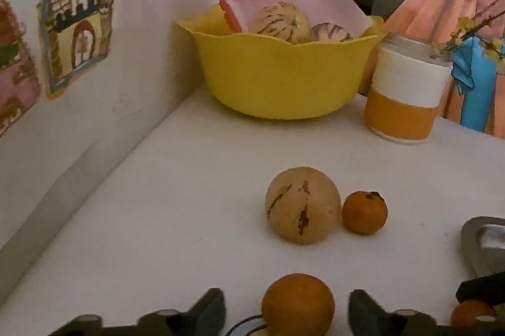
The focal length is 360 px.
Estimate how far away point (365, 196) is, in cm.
22.5
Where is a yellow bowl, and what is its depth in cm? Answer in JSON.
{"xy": [283, 85], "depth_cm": 30.4}
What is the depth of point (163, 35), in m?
0.295
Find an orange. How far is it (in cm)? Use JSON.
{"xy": [297, 308], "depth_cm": 14.7}
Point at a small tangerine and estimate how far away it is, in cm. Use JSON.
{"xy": [365, 212], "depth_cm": 22.0}
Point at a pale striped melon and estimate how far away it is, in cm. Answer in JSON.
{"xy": [303, 205], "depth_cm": 19.9}
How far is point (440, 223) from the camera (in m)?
0.252
